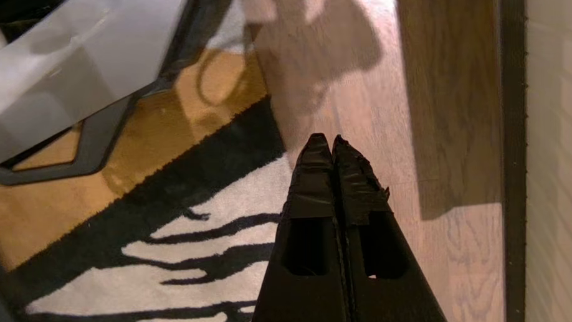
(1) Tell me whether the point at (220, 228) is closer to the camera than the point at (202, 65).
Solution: No
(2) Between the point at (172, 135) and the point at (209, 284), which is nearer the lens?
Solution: point at (172, 135)
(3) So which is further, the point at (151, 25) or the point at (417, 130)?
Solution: point at (417, 130)
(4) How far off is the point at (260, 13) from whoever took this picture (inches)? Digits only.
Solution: 20.9
